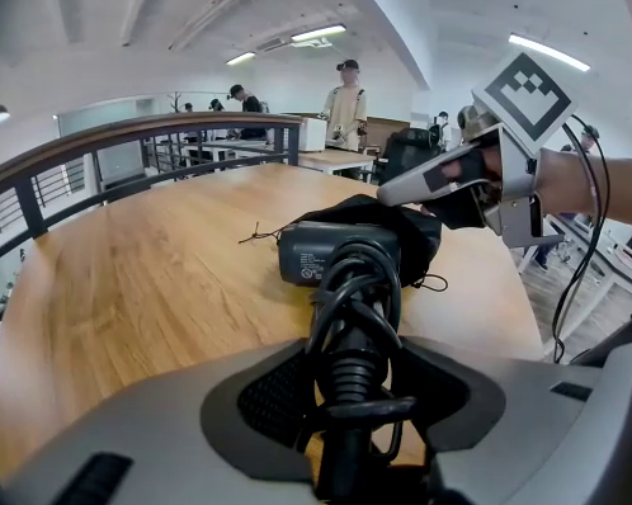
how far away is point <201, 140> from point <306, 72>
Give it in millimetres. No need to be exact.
about 4015 mm
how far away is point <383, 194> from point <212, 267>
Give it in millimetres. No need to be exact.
about 233 mm
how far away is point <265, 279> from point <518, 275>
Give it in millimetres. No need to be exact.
about 439 mm
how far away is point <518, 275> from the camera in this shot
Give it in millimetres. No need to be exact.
about 243 mm
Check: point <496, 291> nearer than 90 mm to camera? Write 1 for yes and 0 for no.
0
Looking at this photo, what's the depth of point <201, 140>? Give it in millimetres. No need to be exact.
about 1870 mm
